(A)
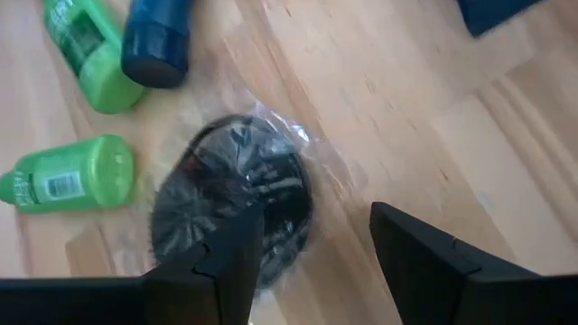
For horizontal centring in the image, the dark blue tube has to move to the right.
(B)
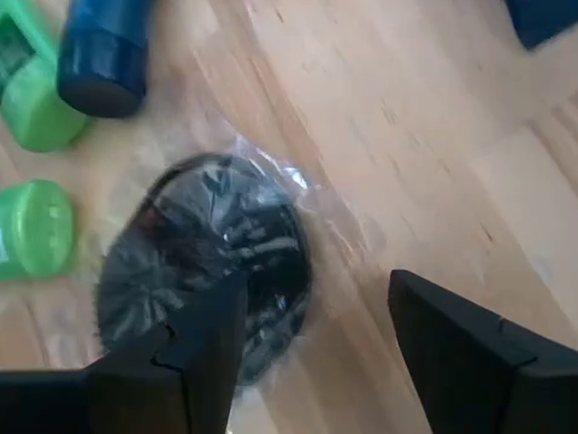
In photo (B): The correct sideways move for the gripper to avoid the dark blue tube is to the right.
